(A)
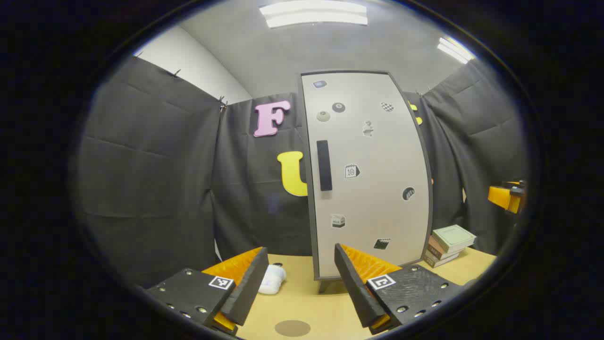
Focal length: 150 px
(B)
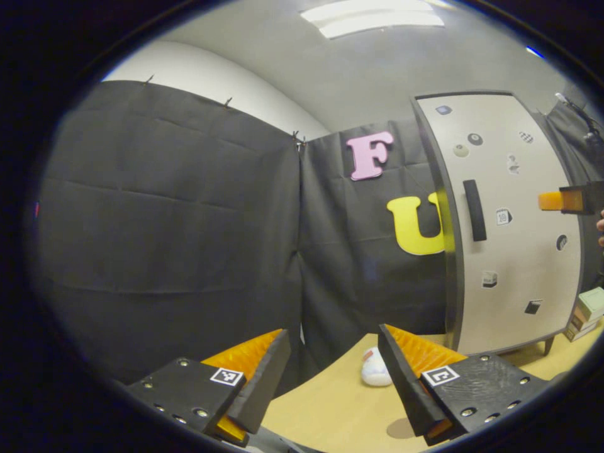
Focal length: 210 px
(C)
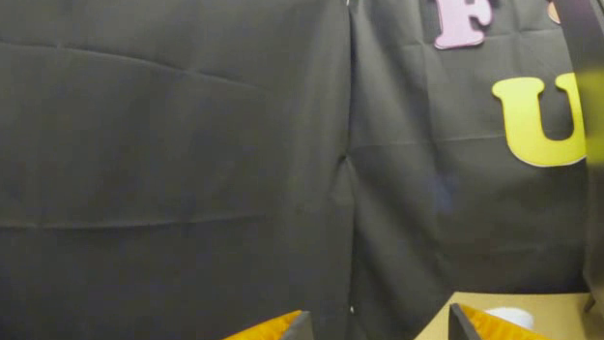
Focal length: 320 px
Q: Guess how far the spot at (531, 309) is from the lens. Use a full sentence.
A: Looking through the camera, the spot at (531, 309) is about 618 mm away.
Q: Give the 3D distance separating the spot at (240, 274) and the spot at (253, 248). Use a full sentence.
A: The Euclidean distance from the spot at (240, 274) to the spot at (253, 248) measures 94 mm.
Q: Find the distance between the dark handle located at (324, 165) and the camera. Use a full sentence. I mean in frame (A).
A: Looking through the camera, the dark handle located at (324, 165) is about 406 mm away.
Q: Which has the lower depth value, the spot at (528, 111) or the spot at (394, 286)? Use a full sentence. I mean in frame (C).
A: The nearer to the camera, of the spot at (528, 111) and the spot at (394, 286), is the spot at (528, 111).
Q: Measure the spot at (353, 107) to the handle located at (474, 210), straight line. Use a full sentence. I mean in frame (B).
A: The real-world distance between the spot at (353, 107) and the handle located at (474, 210) is approximately 3134 mm.
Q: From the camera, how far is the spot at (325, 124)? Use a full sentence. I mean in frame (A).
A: The z-distance from the camera to the spot at (325, 124) is 460 mm.
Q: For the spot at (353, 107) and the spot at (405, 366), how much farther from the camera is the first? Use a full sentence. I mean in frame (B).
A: The camera's distance to the spot at (353, 107) is greater than its distance to the spot at (405, 366) by 2535 mm.
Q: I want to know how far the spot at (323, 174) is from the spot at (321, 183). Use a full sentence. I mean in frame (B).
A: distance from the spot at (323, 174) to the spot at (321, 183) is roughly 72 mm
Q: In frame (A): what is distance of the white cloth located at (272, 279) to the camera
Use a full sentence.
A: By my estimate, the white cloth located at (272, 279) is 474 mm from the camera.
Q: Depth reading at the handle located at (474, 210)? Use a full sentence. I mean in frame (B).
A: The camera's distance to the handle located at (474, 210) comes out to 316 mm.
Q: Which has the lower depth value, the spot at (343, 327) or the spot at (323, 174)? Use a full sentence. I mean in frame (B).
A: Checking the spot at (343, 327) against the spot at (323, 174), the one with less depth is the spot at (343, 327).
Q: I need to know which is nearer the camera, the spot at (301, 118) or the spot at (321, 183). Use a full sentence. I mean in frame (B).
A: Weighing the spot at (301, 118) against the spot at (321, 183) for camera distance, the nearer is the spot at (321, 183).
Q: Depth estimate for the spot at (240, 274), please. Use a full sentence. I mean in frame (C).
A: Along the camera's viewing axis, the spot at (240, 274) is 812 mm out.
